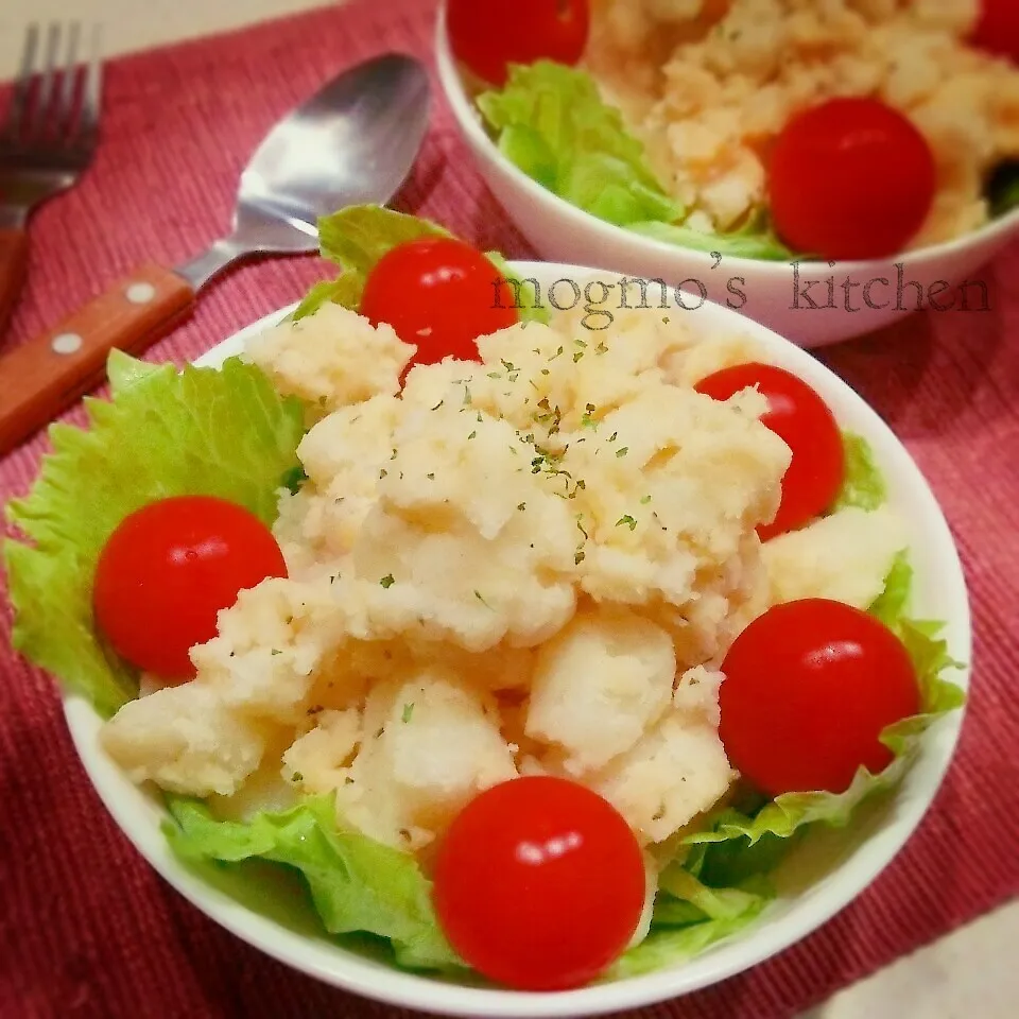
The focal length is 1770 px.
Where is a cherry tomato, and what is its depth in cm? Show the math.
Location: (538, 884)
Opposite edges: (519, 778), (559, 988)
Size in pixels = √((559 − 519)² + (988 − 778)²) = 214 px
Actual size ≈ 2.7 cm
Distance = focal length × actual size / size in pixels = 1770 × 2.7 / 214 = 22.3 cm
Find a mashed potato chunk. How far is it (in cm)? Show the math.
Location: (420, 759)
Opposite edges: (363, 829), (476, 693)
Size in pixels = √((476 − 363)² + (829 − 693)²) = 177 px
Actual size ≈ 2.3 cm
Distance = focal length × actual size / size in pixels = 1770 × 2.3 / 177 = 23.0 cm
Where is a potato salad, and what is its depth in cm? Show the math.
Location: (486, 608)
Opposite edges: (21, 519), (951, 704)
Size in pixels = √((951 − 21)² + (704 − 519)²) = 948 px
Actual size ≈ 12.9 cm
Distance = focal length × actual size / size in pixels = 1770 × 12.9 / 948 = 24.1 cm
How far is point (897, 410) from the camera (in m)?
0.336
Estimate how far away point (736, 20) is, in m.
0.343
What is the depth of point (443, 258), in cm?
28.2
